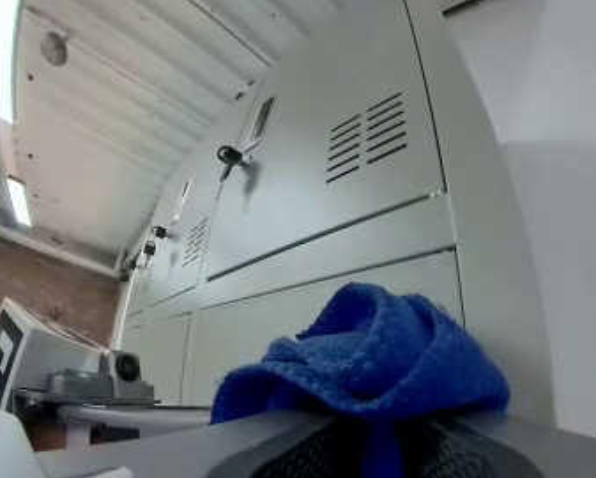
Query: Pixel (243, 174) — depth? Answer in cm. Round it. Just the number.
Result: 33
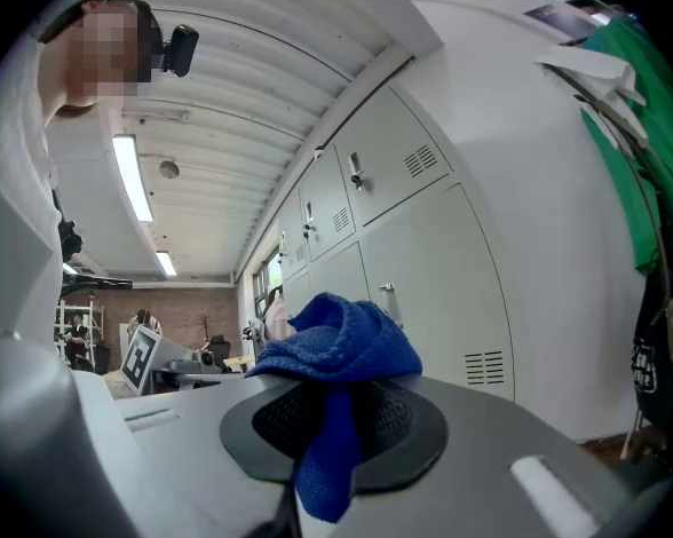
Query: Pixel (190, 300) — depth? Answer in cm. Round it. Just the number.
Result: 379
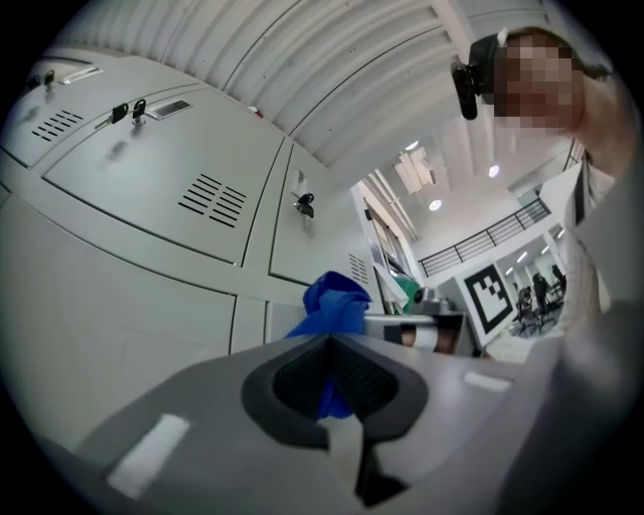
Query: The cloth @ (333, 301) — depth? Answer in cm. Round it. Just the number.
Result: 12
